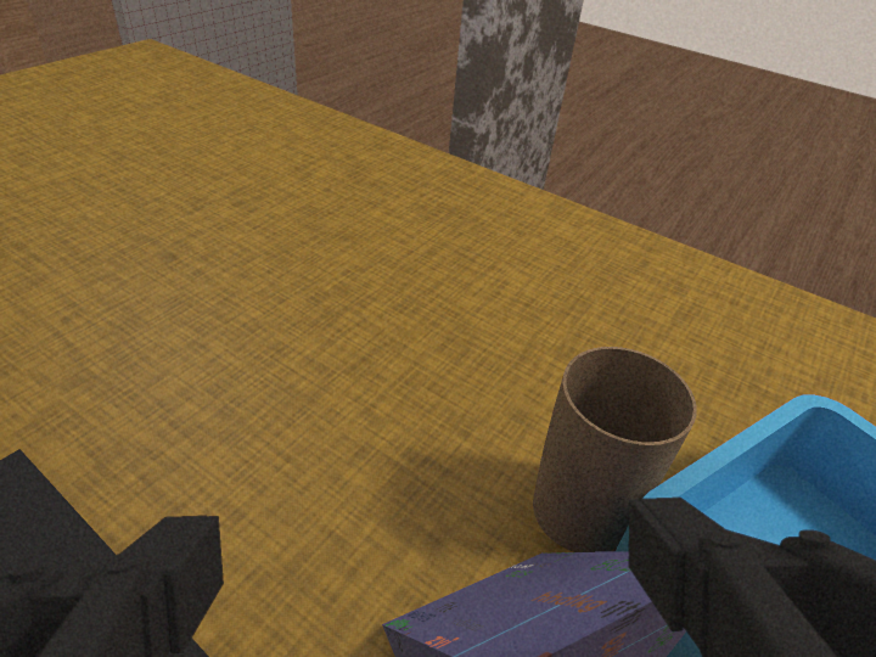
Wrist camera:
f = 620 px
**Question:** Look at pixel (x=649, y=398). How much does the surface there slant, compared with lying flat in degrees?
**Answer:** 89

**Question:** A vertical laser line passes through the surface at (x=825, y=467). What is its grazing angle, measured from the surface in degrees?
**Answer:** 0

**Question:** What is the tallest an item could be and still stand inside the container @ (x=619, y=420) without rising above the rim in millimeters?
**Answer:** 73

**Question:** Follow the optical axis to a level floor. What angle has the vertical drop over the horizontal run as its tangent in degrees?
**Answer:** 41

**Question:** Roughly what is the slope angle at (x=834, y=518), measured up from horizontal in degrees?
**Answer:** 0

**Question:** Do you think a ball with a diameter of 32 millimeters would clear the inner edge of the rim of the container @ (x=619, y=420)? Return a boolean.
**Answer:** true

